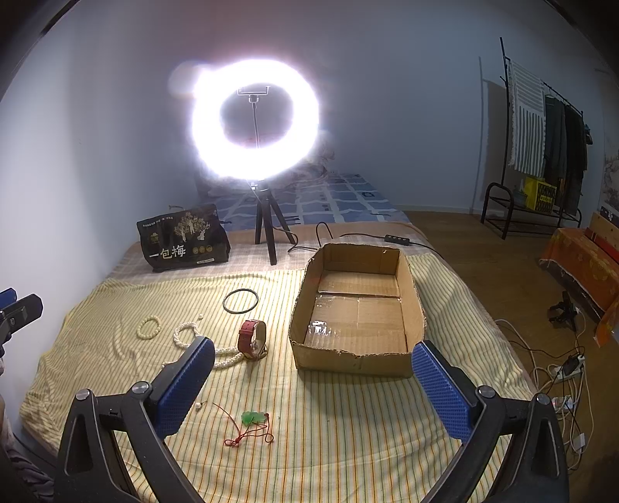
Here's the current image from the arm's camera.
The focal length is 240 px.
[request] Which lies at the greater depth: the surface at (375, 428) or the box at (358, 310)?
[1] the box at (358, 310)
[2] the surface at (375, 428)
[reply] [1] the box at (358, 310)
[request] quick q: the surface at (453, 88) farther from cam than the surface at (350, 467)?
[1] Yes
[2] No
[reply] [1] Yes
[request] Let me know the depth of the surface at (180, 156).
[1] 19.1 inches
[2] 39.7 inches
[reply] [2] 39.7 inches
